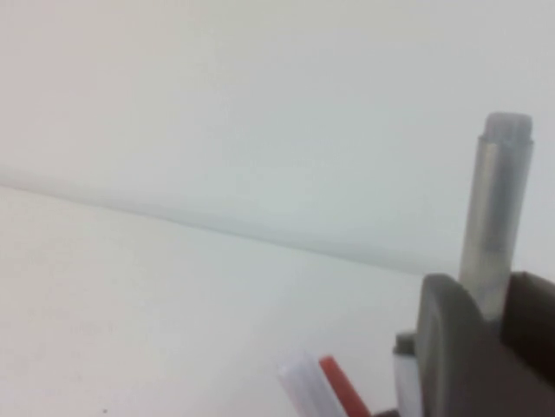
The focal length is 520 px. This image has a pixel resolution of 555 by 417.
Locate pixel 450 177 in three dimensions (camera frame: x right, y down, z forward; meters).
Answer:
(0.140, -0.029, 0.411)

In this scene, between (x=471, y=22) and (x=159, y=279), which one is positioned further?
(x=159, y=279)

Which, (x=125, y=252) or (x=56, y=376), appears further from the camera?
(x=125, y=252)

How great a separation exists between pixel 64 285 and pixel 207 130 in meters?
0.21

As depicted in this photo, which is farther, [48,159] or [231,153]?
[48,159]

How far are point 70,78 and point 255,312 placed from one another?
332 mm

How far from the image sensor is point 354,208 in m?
0.47

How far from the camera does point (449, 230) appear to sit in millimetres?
432

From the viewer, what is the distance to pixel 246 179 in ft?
1.70

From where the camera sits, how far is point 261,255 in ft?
1.74

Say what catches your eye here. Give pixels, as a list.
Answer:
- holder [317,382]
- pen [494,208]

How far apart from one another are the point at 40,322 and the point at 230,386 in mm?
201

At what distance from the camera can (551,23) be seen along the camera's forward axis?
1.082 ft

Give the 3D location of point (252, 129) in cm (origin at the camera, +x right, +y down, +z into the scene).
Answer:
(-1.6, -7.9, 48.4)

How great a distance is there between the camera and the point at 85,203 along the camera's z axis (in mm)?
679

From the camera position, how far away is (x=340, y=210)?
0.48 m

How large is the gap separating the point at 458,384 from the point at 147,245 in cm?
53.0

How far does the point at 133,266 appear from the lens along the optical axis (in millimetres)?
538
